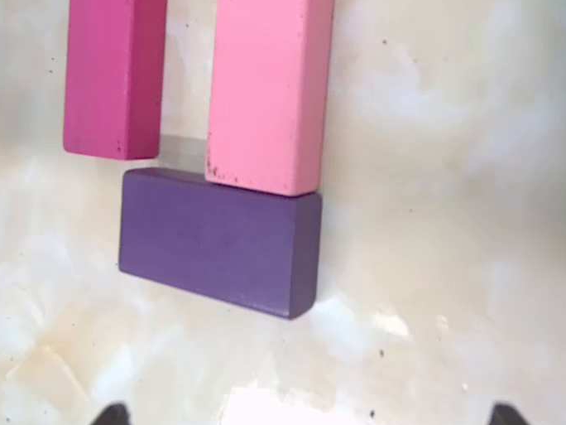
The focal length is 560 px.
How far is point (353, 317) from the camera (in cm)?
14.9
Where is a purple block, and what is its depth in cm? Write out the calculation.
Pixel: (217, 240)
Edge pixels: (210, 297), (227, 185)
Apparent span = sqrt((227 - 210)^2 + (297 - 185)^2) = 113 px
True span: about 2.9 cm
Distance = focal length * true span / apparent span = 560 * 2.9 / 113 = 14.4 cm
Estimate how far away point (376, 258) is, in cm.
14.6
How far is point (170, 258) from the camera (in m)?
0.16
